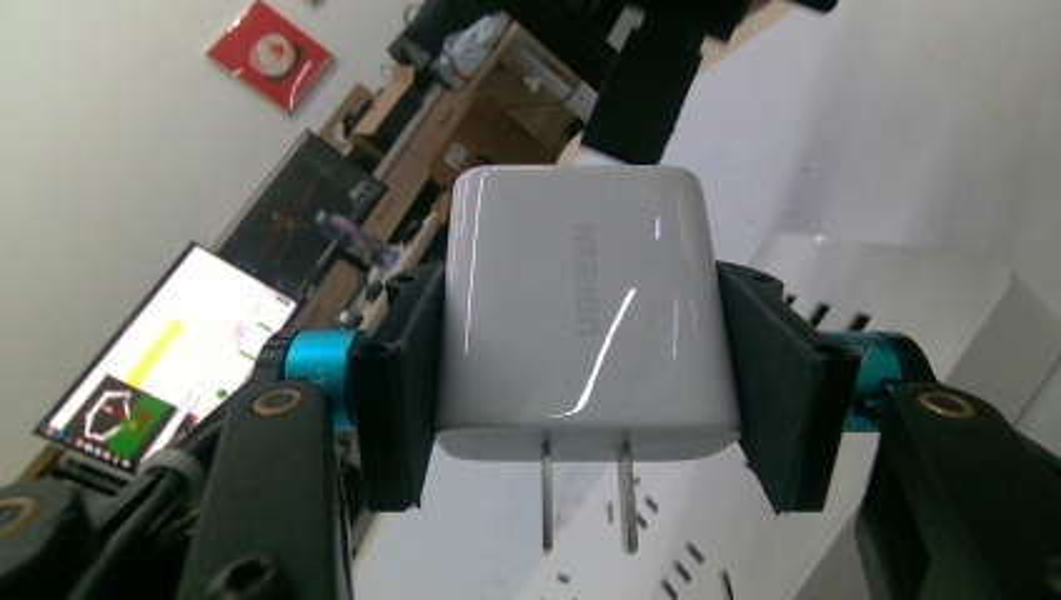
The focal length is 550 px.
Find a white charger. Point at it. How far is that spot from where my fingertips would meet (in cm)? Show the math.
Where the fingertips would meet: pixel (577, 335), depth ≈ 11.4 cm
White charger: pixel (586, 376), depth ≈ 7.8 cm
Ahead = object depth - fingertip depth = 7.8 - 11.4 = -3.6 cm
Right of the fingertips ≈ -0.2 cm
Down from the fingertips ≈ 0.3 cm
Distance = √(ahead² + right² + down²) = √((-3.6)² + (-0.2)² + 0.3²) = 3.6 cm
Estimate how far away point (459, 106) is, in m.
2.691
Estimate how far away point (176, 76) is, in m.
2.697
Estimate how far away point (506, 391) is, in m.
0.077
